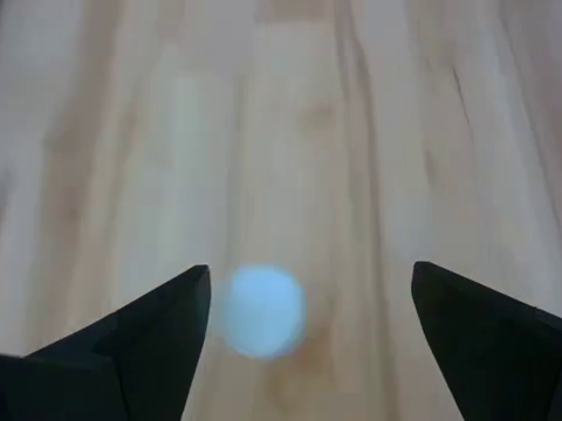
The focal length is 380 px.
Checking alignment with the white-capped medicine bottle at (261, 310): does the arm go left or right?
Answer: left
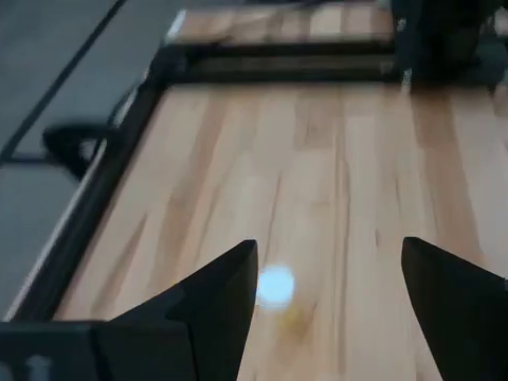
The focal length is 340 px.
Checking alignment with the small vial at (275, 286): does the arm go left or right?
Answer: left
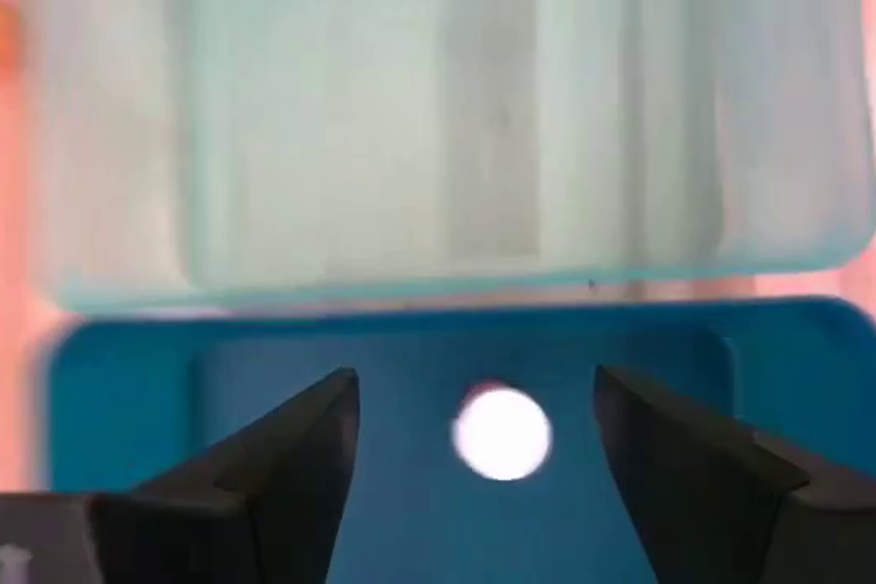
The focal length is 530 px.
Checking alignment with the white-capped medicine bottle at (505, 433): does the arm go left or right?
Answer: right
